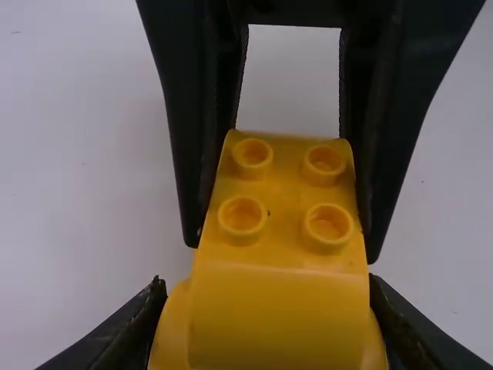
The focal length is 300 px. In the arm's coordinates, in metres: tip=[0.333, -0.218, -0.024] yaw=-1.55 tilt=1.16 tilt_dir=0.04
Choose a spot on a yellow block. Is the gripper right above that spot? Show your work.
Yellow block: pixel (274, 297)
Spot straight below the gripper: (254, 297)
Gap right in the picture ≈ 0.005 m
Gap up in the picture ≈ -0.013 m
Picture right, in the arm's axes = (cos(yaw), sin(yaw)) = (cos(-1.55), sin(-1.55)) = (0.021, -1.000)
Picture up, in the arm's axes = (-sin(yaw), cos(yaw)) = (1.000, 0.021)
Move = gap right * picture right + gap up * picture up = 0.005 * (0.021, -1.000) + (-0.013) * (1.000, 0.021) = (-0.013, -0.005) m
Target = tip + move = (0.333, -0.218) + (-0.013, -0.005) = (0.320, -0.223) m
Distance to move = sqrt((-0.013)^2 + (-0.005)^2) = 0.014 m
Lined up (within 0.02 m)? 0.014 < 0.02, so yes
